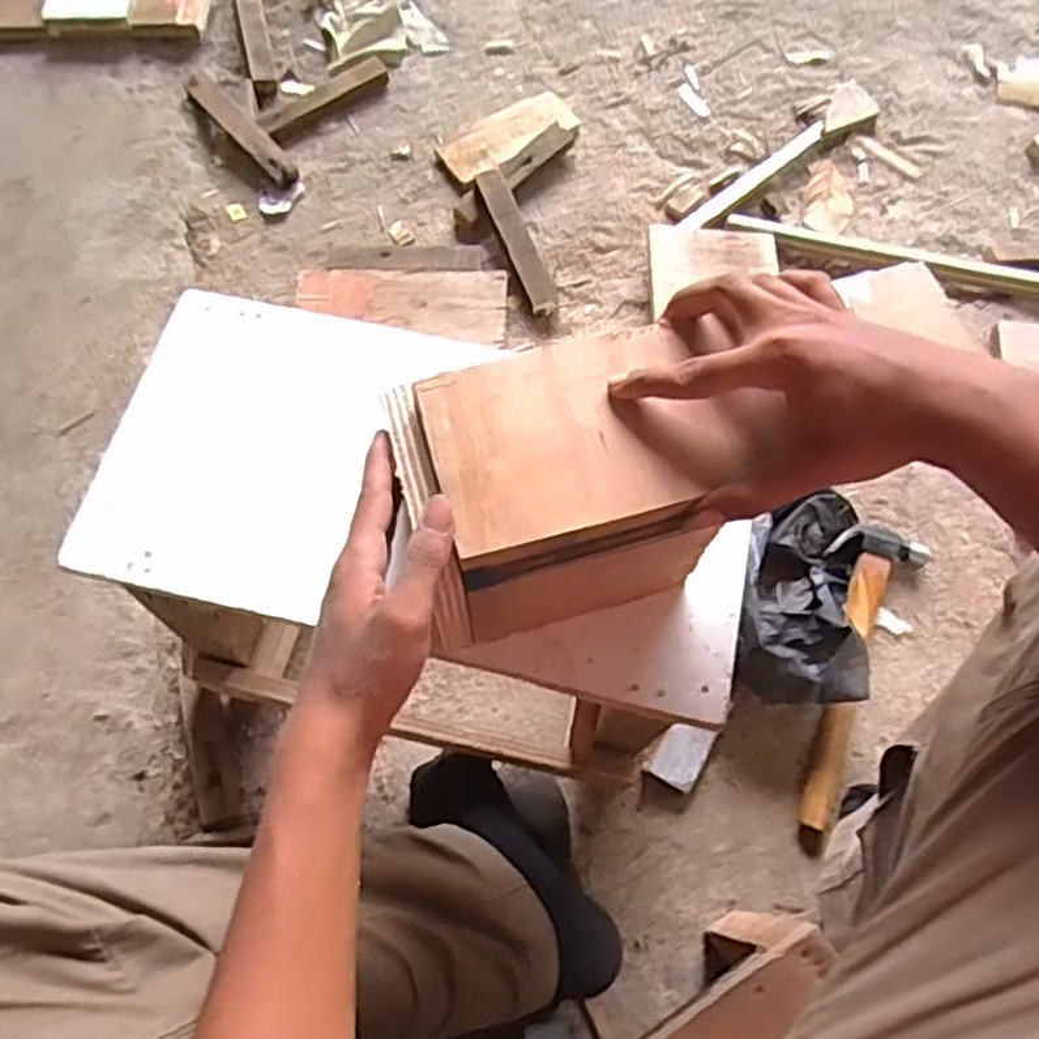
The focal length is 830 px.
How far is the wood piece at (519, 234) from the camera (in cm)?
91.3
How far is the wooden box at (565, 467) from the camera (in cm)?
47.0
